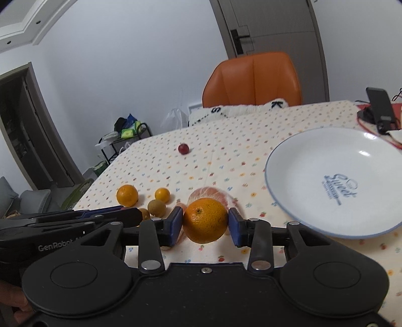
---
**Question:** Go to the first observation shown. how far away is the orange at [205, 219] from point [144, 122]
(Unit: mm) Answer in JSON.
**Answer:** {"value_mm": 1929}

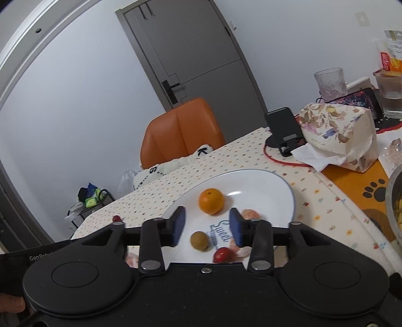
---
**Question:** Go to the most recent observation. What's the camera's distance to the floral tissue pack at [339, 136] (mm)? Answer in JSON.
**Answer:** {"value_mm": 212}

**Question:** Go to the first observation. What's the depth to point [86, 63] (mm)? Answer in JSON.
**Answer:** {"value_mm": 1576}

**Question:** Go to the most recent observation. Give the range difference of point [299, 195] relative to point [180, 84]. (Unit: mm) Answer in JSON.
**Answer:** {"value_mm": -1316}

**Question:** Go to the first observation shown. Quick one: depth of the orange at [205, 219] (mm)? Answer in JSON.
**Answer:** {"value_mm": 125}

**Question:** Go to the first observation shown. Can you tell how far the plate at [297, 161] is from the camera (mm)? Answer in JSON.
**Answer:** {"value_mm": 246}

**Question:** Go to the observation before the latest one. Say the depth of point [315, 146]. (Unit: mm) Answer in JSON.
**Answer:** {"value_mm": 251}

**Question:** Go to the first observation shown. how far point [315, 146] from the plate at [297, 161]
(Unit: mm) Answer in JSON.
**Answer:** {"value_mm": 43}

